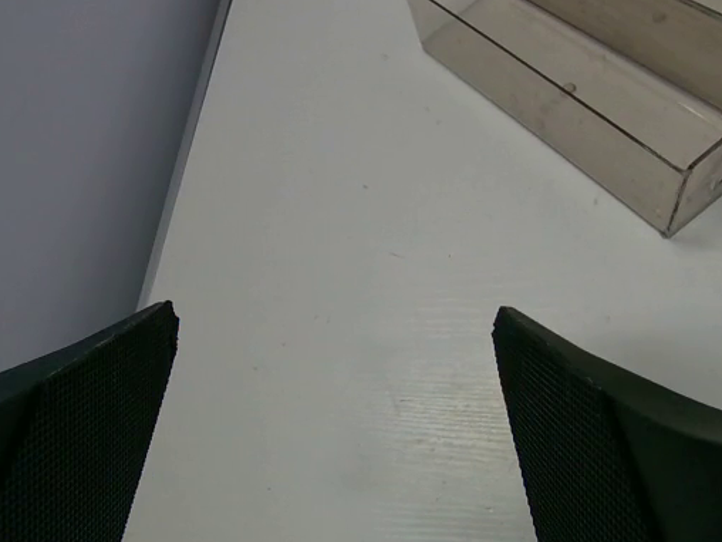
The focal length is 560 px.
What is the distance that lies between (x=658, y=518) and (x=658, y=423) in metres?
0.012

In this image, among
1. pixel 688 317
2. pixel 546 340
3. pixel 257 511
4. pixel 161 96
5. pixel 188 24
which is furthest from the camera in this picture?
pixel 188 24

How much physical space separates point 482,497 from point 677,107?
0.781 feet

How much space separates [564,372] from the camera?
9.9 cm

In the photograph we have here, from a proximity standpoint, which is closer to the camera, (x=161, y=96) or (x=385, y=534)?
(x=385, y=534)

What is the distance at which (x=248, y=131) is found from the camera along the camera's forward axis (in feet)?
1.365

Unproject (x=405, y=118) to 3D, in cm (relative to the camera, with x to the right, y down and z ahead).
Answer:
(3.0, -10.3, 37.3)

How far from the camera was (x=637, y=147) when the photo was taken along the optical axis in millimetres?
250

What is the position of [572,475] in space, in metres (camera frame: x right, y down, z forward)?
(0.036, 0.035, 0.097)

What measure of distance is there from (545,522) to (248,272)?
278mm

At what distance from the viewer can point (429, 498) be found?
27.1cm

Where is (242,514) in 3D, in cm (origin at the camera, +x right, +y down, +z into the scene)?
(-6.3, 12.8, 29.7)

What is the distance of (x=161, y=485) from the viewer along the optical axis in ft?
1.048

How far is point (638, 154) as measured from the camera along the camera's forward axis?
253 millimetres

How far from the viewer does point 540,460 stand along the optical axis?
4.43 inches

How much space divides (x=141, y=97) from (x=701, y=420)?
0.474 m

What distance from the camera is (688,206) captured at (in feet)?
0.879

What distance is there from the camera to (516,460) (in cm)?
26.6

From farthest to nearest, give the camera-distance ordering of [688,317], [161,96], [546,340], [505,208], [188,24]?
[188,24], [161,96], [505,208], [688,317], [546,340]

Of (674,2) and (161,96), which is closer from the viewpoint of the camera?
(674,2)

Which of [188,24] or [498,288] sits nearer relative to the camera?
[498,288]

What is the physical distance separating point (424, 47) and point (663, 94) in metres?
0.159

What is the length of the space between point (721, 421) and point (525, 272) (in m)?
0.230
